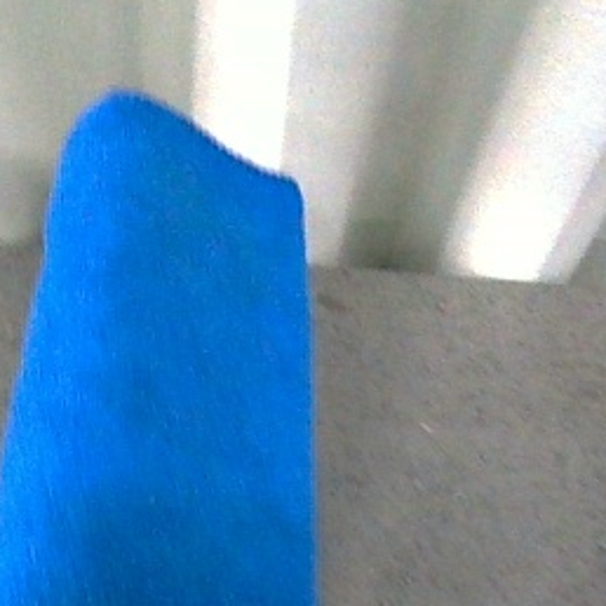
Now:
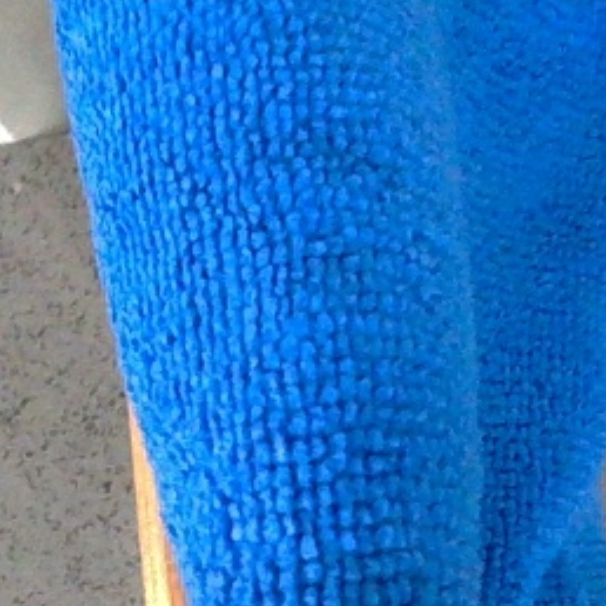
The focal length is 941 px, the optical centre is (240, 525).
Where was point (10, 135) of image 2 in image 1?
out of view
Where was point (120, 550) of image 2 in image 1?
hidden
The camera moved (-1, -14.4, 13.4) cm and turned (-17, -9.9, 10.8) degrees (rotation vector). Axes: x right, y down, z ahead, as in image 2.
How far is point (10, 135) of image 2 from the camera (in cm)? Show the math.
Match in image 1: out of view, so can't triangulate
Depth by eye ~ 31.7 cm
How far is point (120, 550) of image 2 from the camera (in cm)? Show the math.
Match in image 1: hidden, so can't triangulate
Depth by eye ~ 28.6 cm
